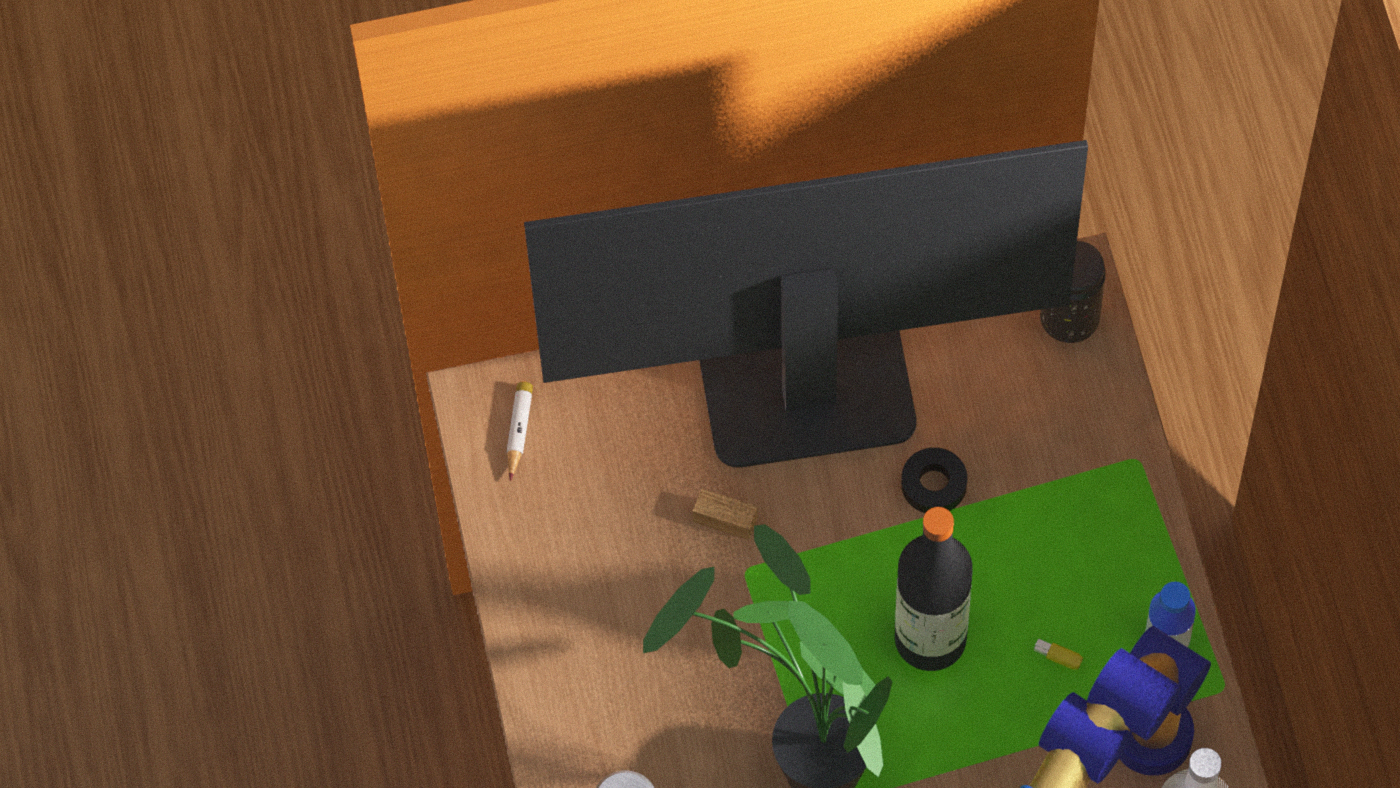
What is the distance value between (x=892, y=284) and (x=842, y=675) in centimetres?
50.1

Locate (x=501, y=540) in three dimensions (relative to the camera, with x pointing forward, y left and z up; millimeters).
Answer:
(4767, 212, -156)

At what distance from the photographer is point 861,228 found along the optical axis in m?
4.519

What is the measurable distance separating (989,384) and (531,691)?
1.982ft

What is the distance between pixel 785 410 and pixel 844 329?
0.143 meters

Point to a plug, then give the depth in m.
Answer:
(1059, 654), 4.683 m

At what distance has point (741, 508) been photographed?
4745mm

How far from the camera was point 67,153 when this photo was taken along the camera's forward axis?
6.030 meters

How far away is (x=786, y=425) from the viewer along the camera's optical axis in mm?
4808

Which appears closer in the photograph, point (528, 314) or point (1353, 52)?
point (1353, 52)

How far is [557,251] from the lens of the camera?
175.70 inches

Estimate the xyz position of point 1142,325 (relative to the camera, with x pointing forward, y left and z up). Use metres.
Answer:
(5.883, -0.583, 0.090)

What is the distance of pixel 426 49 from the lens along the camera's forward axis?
177.72 inches

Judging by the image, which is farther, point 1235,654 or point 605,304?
point 1235,654

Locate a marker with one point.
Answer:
[518, 425]

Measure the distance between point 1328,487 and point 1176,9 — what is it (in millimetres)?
1153

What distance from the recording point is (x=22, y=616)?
5.736 meters

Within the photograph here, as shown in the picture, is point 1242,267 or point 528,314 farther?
point 1242,267

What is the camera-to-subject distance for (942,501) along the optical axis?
15.598 feet
